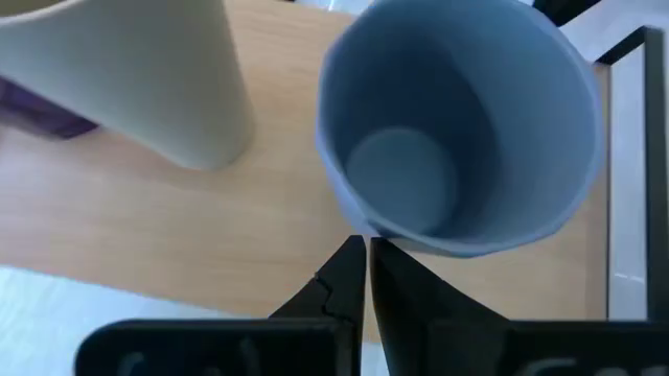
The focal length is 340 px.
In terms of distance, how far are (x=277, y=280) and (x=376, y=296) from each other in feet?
0.353

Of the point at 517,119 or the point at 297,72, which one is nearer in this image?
the point at 517,119

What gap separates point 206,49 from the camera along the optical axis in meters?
0.109

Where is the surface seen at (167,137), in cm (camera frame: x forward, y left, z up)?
(13.8, 6.9, 2.2)

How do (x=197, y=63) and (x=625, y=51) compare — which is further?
(x=625, y=51)

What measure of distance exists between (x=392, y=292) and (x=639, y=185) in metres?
0.197

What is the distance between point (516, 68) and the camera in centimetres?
13.0

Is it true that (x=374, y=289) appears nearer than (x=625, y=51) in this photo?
Yes

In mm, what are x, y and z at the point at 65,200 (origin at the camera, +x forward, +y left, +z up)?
(191, 155, -5)

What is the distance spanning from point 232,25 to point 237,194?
11.6 centimetres

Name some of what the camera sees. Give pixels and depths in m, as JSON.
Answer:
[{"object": "lavender mug", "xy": [450, 136], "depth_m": 0.182}]

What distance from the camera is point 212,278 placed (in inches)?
7.32

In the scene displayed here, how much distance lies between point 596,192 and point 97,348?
25.3 centimetres

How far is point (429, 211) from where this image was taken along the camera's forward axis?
0.602 ft

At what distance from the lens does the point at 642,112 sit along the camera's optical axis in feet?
0.652

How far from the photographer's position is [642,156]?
0.630 feet

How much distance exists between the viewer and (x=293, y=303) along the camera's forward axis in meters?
0.064

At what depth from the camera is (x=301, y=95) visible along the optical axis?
0.213m
